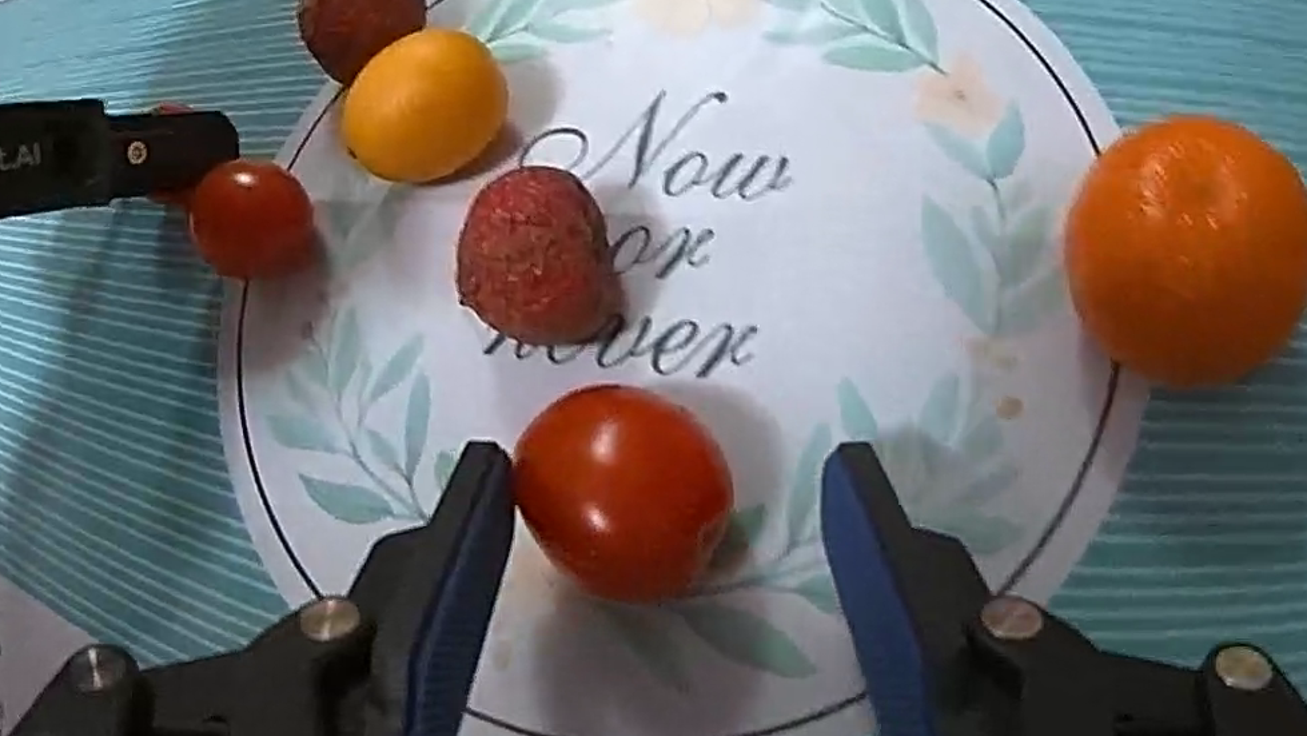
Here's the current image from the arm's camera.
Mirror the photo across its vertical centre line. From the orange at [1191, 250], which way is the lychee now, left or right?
Right.
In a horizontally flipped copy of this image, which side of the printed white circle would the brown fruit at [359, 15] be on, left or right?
Right.
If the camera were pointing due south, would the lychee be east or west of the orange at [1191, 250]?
East.
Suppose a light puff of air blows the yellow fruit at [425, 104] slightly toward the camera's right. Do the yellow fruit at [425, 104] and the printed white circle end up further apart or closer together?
Closer together.
